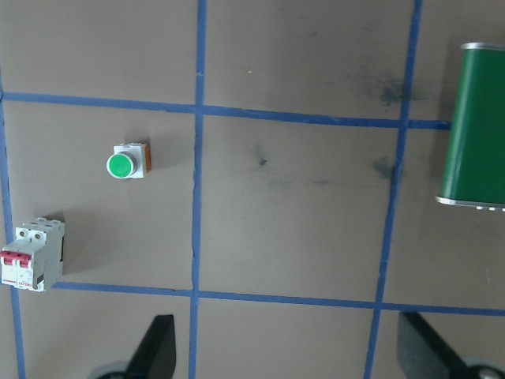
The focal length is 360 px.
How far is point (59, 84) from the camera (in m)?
0.43
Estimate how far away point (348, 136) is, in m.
0.44
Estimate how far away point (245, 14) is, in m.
0.41
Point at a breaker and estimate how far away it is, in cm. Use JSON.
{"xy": [31, 254], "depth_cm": 40.2}
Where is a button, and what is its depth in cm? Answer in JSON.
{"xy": [127, 163], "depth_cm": 38.6}
